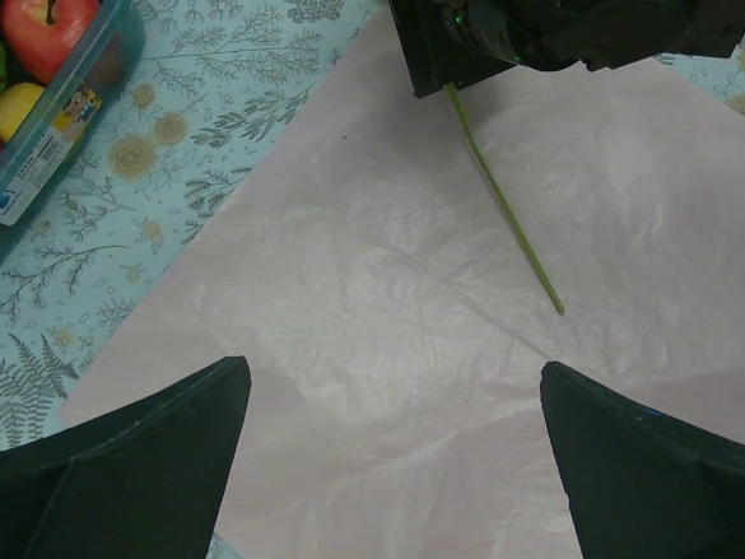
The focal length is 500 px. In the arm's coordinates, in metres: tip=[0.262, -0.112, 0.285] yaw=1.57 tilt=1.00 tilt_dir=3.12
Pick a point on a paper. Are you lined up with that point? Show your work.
Paper: pixel (380, 299)
Where the gripper would land, going straight down: (386, 370)
Offset right in the picture ≈ -0.006 m
Offset up in the picture ≈ 0.058 m
Picture right, in the arm's axes = (cos(yaw), sin(yaw)) = (cos(1.57), sin(1.57)) = (0.001, 1.000)
Picture up, in the arm's axes = (-sin(yaw), cos(yaw)) = (-1.000, 0.001)
Move = offset right * picture right + offset up * picture up = -0.006 * (0.001, 1.000) + 0.058 * (-1.000, 0.001) = (-0.058, -0.006) m
Target = tip + move = (0.262, -0.112) + (-0.058, -0.006) = (0.204, -0.118) m
Distance to move = sqrt((-0.058)^2 + (-0.006)^2) = 0.058 m
Lined up (within 0.02 m)? 0.058 >= 0.02, so no
